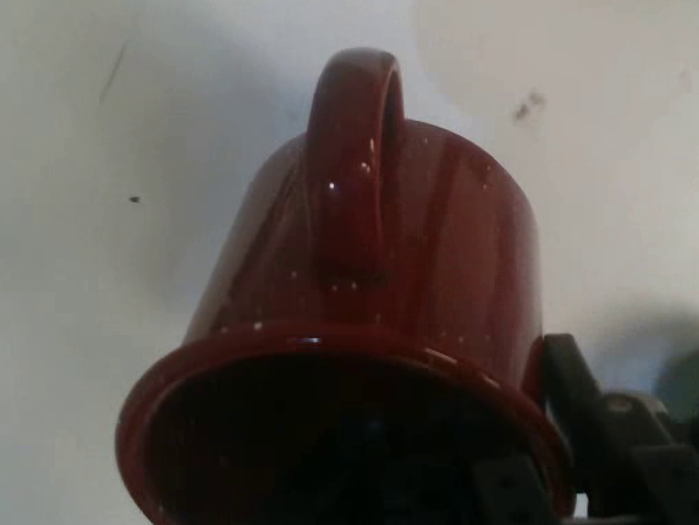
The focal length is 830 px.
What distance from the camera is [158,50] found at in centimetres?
39.3

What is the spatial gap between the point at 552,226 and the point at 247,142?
0.484 feet

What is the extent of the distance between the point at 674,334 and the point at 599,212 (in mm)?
66

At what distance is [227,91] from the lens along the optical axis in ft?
1.283

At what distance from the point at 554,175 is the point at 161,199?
187mm

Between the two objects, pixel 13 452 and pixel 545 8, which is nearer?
pixel 545 8

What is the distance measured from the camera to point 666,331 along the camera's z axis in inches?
14.79

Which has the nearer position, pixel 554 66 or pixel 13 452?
pixel 554 66

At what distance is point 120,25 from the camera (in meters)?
0.394

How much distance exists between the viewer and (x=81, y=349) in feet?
1.400

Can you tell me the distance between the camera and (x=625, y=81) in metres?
0.361

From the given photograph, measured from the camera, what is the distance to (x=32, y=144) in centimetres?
41.2

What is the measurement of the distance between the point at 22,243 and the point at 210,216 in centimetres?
9.7

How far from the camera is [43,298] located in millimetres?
425

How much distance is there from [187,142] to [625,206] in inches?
8.10

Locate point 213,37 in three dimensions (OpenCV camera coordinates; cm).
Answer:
(-6.3, -10.4, 38.8)

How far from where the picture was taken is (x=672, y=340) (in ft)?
1.233

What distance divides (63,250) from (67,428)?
0.092 meters

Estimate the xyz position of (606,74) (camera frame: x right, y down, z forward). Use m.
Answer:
(0.113, -0.083, 0.362)

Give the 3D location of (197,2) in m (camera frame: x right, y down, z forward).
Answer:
(-0.070, -0.120, 0.386)
